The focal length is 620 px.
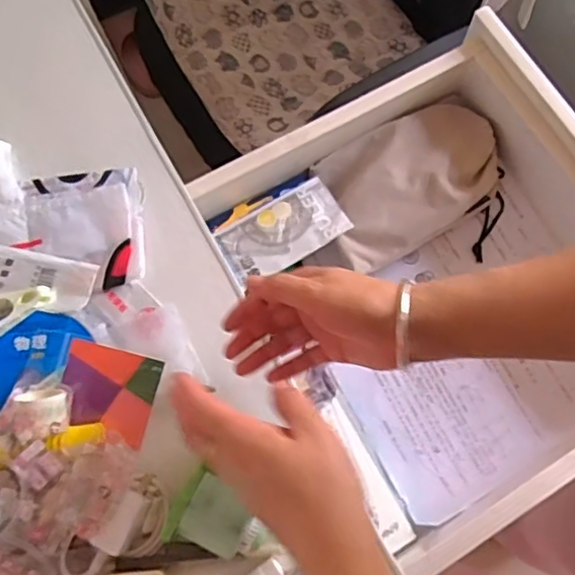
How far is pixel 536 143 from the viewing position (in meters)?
0.64

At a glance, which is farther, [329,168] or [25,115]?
[329,168]

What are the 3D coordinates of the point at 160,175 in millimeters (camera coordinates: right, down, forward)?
(-116, -104, 582)

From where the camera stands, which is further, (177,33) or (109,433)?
(177,33)

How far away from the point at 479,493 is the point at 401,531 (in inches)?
3.37

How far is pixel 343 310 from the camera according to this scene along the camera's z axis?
1.325ft

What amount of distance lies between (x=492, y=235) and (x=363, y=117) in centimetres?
20.0

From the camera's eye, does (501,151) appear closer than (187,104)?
Yes

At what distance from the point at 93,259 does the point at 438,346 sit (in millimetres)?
311

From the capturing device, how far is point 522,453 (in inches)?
24.69

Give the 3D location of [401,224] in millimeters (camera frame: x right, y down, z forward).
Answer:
(123, -68, 656)

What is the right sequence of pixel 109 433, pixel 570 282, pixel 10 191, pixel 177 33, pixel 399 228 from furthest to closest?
pixel 177 33
pixel 399 228
pixel 10 191
pixel 109 433
pixel 570 282

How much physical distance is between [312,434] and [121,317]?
25.7cm

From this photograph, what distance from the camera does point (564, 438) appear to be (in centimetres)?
62.5

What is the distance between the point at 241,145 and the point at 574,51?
61.8 cm

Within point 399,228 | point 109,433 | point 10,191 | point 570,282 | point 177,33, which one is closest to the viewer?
point 570,282

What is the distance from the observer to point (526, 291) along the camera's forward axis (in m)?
0.38

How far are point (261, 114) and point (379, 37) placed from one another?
0.804ft

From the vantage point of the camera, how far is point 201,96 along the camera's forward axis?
1.03m

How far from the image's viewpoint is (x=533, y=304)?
0.38 metres

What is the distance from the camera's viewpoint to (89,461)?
1.579 feet

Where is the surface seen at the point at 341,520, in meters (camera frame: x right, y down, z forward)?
(0.029, 0.122, 0.334)

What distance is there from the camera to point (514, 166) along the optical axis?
2.270 feet
